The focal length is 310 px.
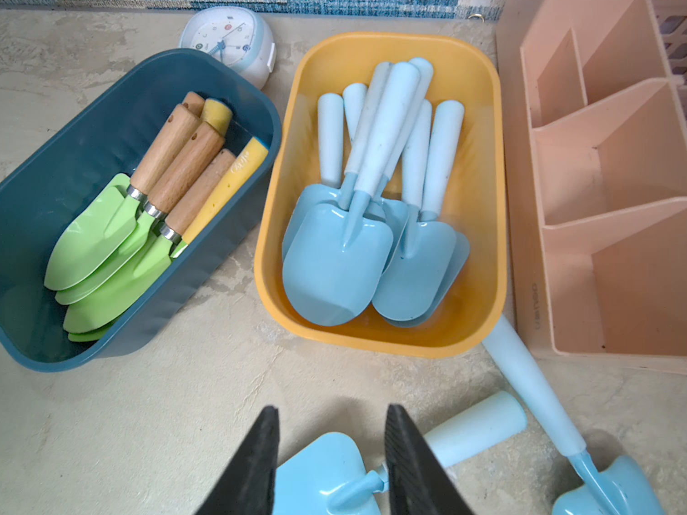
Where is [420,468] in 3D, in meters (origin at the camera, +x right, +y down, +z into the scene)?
(0.017, 0.045, 0.070)

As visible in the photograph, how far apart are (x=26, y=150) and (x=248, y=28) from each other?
0.282 m

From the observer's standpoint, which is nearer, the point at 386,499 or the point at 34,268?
the point at 386,499

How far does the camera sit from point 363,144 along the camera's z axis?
25.7 cm

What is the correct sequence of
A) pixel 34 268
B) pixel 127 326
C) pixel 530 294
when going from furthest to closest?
pixel 34 268
pixel 530 294
pixel 127 326

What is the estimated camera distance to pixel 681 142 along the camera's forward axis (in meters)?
0.196

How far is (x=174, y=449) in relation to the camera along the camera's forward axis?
0.771 ft

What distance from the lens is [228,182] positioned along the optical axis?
26.4 cm

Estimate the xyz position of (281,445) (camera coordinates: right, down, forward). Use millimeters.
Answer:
(-49, 135, 235)

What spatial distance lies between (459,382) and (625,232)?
0.154 m

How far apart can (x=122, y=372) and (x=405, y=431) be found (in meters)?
0.271

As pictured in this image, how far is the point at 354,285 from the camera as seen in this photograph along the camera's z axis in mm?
231

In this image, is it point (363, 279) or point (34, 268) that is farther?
point (34, 268)

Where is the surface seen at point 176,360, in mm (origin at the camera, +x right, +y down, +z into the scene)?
(-143, 82, 256)

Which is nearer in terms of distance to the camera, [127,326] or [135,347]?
[127,326]

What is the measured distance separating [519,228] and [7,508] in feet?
1.490

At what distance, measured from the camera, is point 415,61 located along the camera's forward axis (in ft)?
0.896

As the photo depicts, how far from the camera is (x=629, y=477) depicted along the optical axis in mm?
208

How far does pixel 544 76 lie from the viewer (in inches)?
11.57

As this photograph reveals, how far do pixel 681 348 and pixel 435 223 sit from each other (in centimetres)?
15.9

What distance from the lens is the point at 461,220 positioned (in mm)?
266

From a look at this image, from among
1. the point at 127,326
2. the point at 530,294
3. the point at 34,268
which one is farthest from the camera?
the point at 34,268

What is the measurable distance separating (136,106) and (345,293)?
265mm
